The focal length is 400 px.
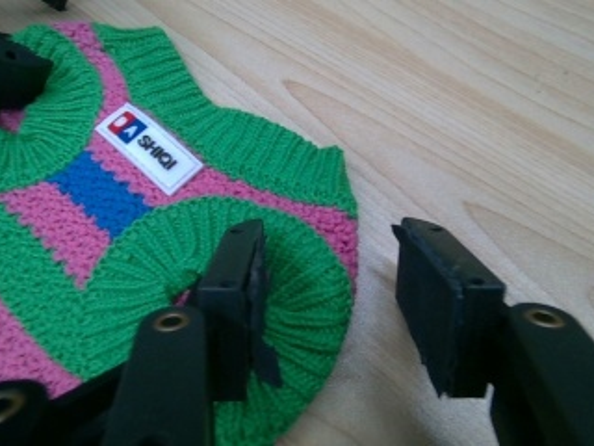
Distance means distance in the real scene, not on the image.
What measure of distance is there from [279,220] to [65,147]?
0.068m

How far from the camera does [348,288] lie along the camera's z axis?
9.2 centimetres

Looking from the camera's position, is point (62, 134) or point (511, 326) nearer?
point (511, 326)

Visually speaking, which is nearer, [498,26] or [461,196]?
[461,196]

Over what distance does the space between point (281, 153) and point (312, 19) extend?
0.262 ft

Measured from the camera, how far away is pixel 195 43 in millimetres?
158

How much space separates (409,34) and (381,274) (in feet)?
0.328

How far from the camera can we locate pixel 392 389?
101mm

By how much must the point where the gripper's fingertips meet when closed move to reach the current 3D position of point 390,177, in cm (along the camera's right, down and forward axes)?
(2.1, -2.1, 1.7)

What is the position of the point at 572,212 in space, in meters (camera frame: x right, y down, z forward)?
(0.084, -0.003, 0.122)

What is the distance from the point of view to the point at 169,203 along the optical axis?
0.103 meters

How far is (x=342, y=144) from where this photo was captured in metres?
0.135

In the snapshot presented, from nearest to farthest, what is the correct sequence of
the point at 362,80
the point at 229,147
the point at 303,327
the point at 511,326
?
the point at 511,326 → the point at 303,327 → the point at 229,147 → the point at 362,80

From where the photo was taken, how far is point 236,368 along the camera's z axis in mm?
69

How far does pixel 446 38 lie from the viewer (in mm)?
155

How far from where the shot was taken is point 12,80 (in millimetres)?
129

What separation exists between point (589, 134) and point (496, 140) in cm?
3.1

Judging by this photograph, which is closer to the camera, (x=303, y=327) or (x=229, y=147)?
(x=303, y=327)

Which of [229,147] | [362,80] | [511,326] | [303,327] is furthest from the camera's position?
[362,80]

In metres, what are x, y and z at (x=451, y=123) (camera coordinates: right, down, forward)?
(0.053, -0.034, 0.138)

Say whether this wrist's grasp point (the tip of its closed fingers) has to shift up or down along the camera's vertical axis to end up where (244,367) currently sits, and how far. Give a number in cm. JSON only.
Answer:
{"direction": "down", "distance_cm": 1.8}

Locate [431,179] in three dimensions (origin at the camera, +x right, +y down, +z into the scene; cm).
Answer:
(4.3, -1.4, 12.9)

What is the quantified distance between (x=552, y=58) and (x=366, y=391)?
0.451 feet

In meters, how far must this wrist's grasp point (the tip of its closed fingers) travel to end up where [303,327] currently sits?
0.030

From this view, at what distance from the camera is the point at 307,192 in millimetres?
103

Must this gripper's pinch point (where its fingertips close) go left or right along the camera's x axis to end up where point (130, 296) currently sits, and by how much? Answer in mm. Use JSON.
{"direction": "left", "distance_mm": 47}

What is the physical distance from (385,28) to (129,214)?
121 millimetres
